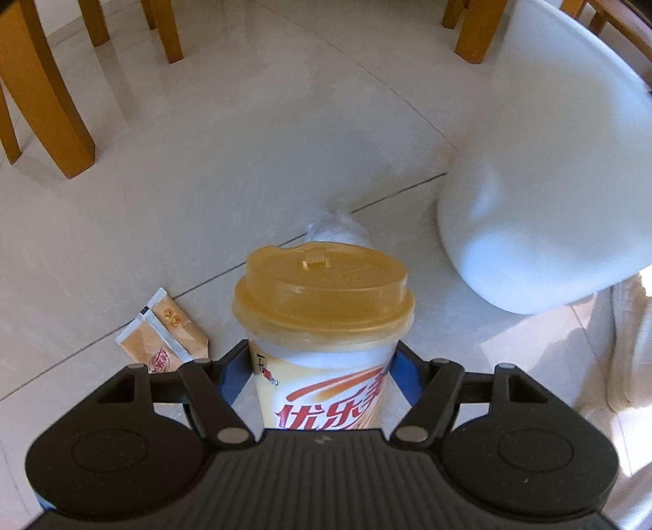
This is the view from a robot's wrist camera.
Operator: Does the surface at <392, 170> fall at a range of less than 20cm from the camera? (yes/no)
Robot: no
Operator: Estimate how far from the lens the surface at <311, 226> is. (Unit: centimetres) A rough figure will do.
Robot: 35cm
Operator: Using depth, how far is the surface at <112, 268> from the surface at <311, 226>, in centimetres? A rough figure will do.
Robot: 25cm
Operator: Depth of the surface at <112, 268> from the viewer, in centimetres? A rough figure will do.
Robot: 31cm
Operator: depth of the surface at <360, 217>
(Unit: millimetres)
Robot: 360mm
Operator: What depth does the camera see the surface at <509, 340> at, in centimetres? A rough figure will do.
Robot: 32cm
